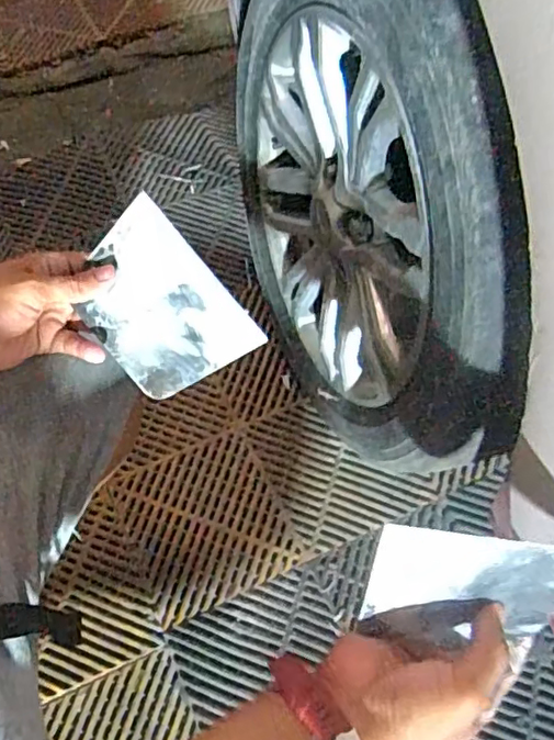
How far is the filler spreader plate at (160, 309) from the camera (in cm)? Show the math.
Endpoints: (135, 196), (262, 346)
Actual size ≈ 15.0 cm
Apparent size = √((262 - 135)² + (346 - 196)²) = 197 px
Focal length ≈ 640 px
Distance from the camera = focal length × actual size / apparent size = 640 × 15.0 / 197 = 48.7 cm
